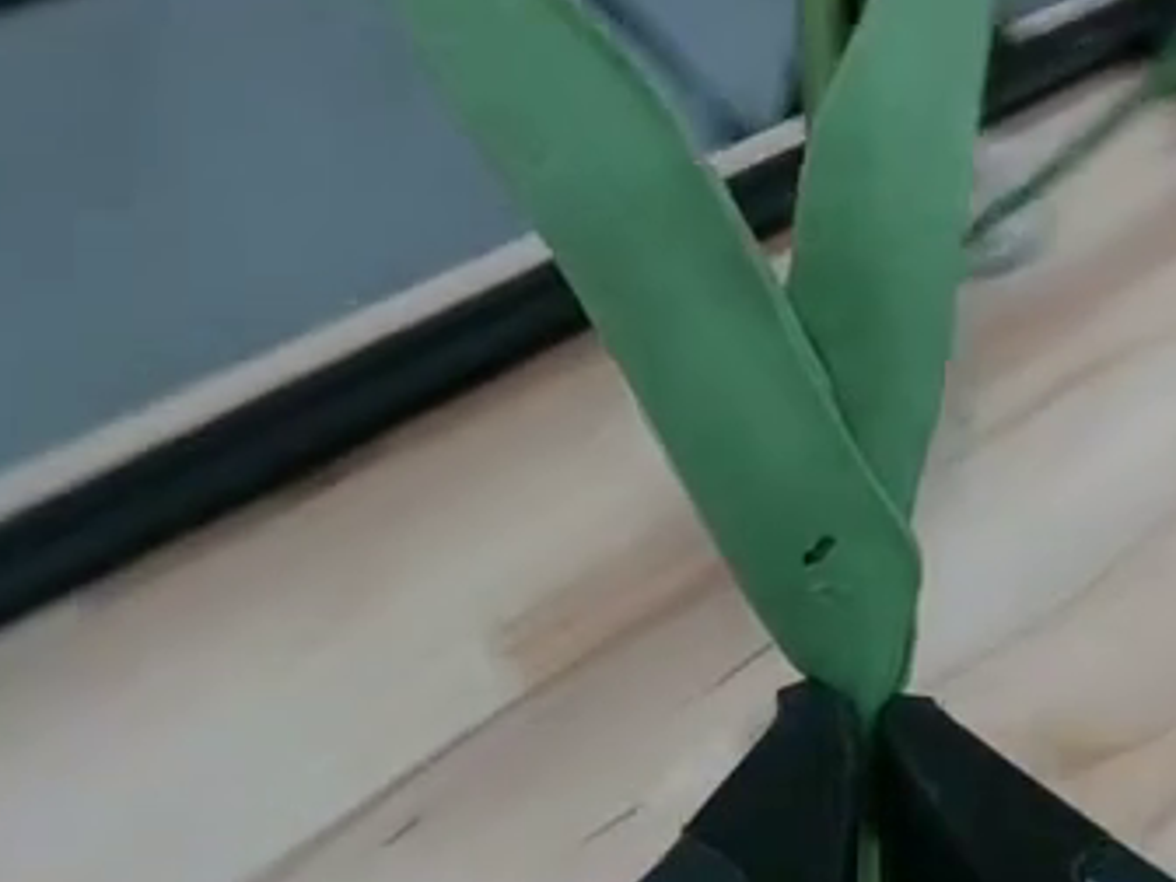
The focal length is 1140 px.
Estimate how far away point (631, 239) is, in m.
0.098
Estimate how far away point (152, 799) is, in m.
0.290
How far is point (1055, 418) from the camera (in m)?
0.418
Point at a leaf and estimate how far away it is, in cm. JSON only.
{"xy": [582, 138], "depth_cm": 9.6}
